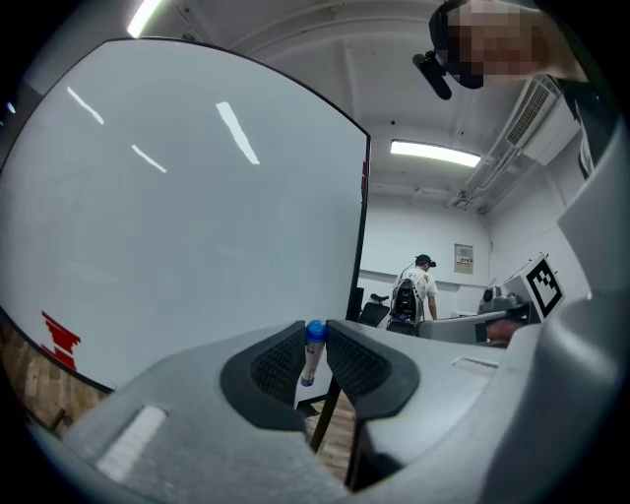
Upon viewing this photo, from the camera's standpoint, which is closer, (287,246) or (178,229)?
(178,229)

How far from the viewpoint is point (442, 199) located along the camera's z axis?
91.09 inches

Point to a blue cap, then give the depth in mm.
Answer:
(315,331), 102 mm

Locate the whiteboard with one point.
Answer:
(196, 217)

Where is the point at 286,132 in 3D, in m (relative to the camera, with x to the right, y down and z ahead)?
(-0.062, -0.273, 0.293)

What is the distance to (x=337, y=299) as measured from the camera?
34.5 cm

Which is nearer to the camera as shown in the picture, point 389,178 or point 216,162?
point 216,162

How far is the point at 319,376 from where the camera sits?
0.991 feet

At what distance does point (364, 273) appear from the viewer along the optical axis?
270.0 cm

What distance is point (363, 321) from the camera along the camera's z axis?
2290mm

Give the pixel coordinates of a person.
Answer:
(410, 291)

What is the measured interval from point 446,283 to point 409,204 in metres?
1.691

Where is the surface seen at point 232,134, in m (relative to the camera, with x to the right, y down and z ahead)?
(-0.159, -0.226, 0.228)

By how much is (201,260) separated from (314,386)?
38.2 centimetres

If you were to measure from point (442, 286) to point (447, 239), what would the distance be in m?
0.902

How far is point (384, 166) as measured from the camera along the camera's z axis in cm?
242.6

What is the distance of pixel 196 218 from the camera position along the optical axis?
19.9cm

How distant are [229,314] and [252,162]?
0.916 feet

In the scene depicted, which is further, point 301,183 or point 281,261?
point 301,183

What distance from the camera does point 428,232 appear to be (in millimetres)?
2425
